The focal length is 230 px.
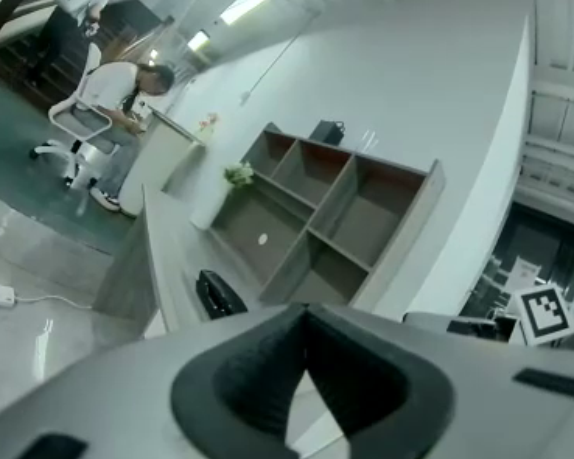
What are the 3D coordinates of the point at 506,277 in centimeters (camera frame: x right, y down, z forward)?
(256.6, 68.4, 214.8)

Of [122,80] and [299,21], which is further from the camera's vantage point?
[299,21]

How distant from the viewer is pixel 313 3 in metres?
1.666

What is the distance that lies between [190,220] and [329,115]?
2.658 ft

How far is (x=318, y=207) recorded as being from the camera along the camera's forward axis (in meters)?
0.692

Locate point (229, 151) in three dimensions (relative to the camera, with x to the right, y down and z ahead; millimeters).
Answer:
(-424, -554, 1616)

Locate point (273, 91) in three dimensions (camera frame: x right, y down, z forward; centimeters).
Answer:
(-12.2, -104.7, 158.8)

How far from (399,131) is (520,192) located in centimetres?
266.9

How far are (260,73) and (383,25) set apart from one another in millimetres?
1250

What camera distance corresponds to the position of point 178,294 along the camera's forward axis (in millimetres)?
491

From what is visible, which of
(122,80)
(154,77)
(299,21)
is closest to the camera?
(122,80)

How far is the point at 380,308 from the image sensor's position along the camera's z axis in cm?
61.6

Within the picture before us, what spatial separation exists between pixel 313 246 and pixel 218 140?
1.505 metres

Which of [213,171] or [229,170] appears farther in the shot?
[213,171]

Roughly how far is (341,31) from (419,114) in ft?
3.893

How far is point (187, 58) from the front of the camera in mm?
4165

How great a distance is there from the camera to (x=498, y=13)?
54.4cm

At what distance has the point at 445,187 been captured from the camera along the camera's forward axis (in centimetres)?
58.8

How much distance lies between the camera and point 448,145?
0.613 m

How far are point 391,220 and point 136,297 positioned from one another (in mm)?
1202

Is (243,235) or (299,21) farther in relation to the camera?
(299,21)

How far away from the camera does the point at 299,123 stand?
1.189 metres

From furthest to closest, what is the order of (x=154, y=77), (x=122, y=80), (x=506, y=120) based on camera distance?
(x=154, y=77), (x=122, y=80), (x=506, y=120)
